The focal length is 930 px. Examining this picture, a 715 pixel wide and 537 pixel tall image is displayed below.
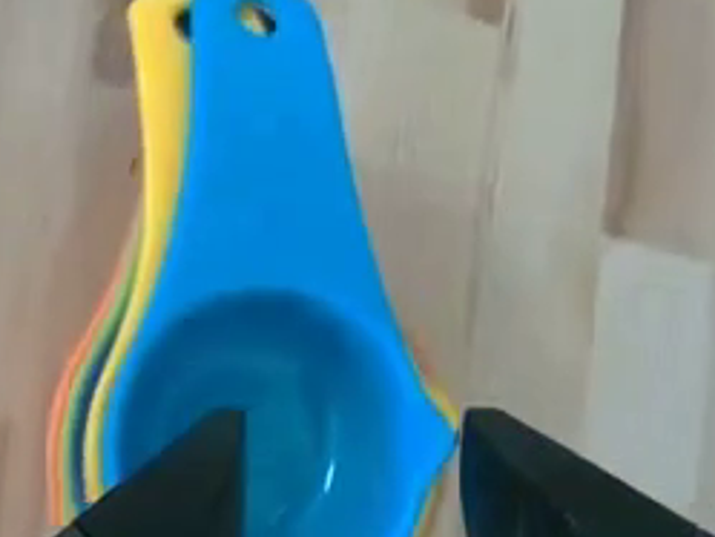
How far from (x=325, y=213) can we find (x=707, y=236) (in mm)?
173

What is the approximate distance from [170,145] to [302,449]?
71 mm

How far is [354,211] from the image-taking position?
19.9cm

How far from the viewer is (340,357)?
7.80 inches

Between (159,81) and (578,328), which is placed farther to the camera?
(578,328)

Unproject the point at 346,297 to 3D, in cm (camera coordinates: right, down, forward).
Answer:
(-0.3, 0.6, 19.2)

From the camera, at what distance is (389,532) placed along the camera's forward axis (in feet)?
0.623

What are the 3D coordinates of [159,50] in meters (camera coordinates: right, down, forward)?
(-0.042, -0.046, 0.194)

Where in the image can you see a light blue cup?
(262, 432)

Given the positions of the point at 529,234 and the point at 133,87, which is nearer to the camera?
the point at 133,87

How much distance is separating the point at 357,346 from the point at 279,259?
0.025 metres

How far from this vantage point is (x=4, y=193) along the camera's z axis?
0.230m

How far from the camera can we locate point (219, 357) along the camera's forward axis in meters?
0.193

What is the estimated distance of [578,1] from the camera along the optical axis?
0.313 metres

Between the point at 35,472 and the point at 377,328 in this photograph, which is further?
the point at 35,472

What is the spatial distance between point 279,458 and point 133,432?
0.122 ft

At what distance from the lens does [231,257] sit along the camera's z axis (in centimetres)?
18.4

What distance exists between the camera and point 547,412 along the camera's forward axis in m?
0.283
